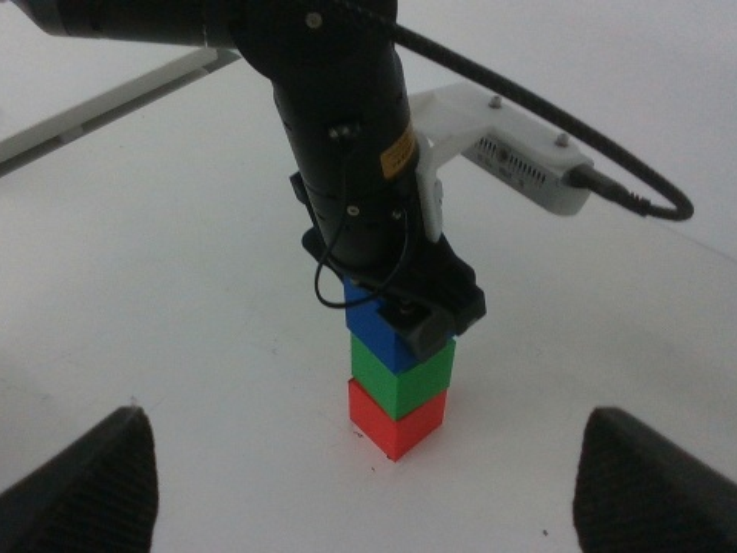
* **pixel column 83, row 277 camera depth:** 24 inches.
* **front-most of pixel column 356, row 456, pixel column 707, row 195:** Pixel column 356, row 456.
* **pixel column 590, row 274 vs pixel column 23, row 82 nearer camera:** Pixel column 590, row 274.
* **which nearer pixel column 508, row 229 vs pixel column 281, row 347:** Pixel column 281, row 347.
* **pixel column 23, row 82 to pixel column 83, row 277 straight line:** 14 inches.
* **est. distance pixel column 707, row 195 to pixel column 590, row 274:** 5 inches.
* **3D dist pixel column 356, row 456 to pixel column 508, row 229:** 12 inches.
